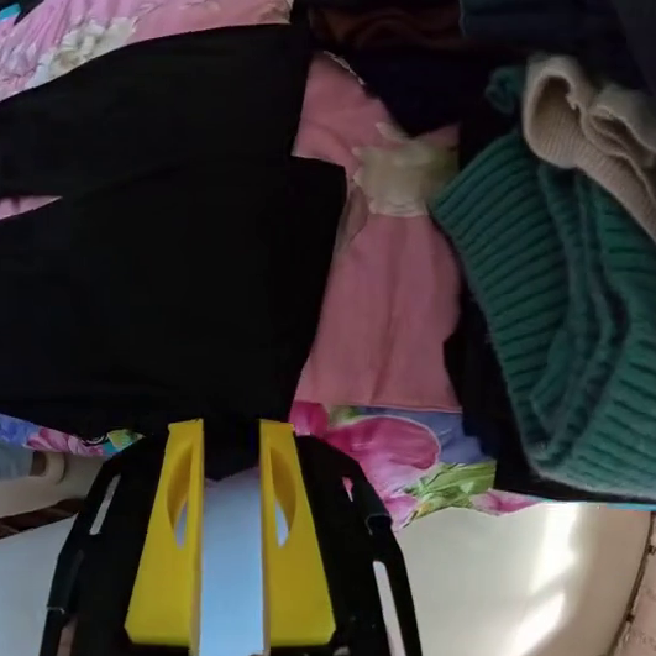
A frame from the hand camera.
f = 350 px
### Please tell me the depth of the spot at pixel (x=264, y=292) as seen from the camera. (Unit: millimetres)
222 millimeters

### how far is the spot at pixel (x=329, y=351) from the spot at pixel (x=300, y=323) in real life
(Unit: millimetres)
26 millimeters

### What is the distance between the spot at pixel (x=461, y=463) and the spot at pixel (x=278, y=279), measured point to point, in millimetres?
181 millimeters

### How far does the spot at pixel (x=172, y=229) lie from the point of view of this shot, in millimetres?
224 millimeters

